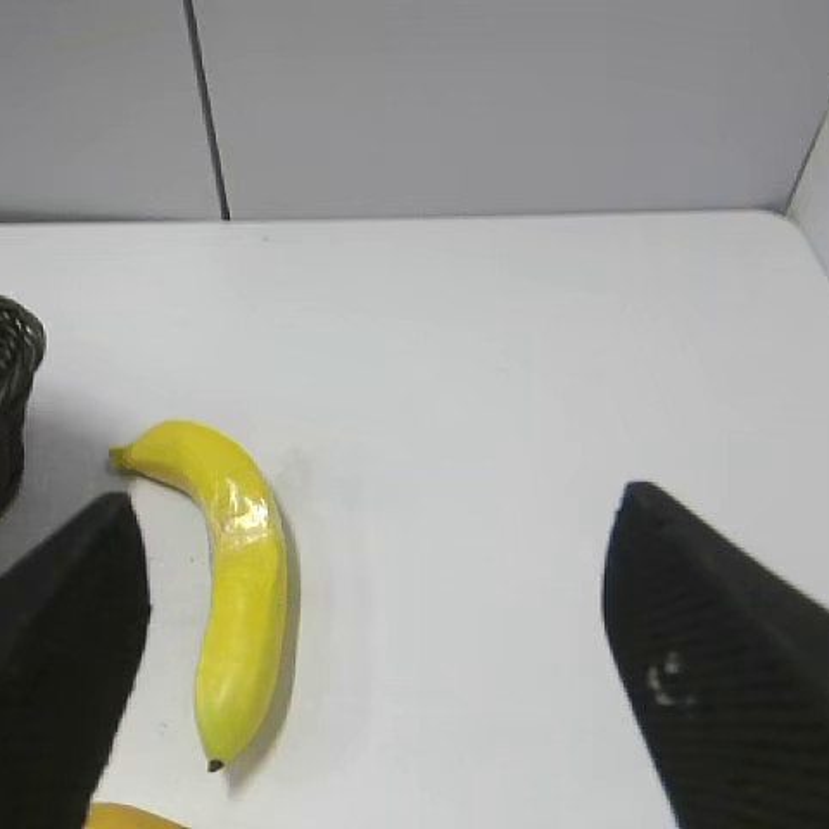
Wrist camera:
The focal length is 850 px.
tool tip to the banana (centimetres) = 25.1
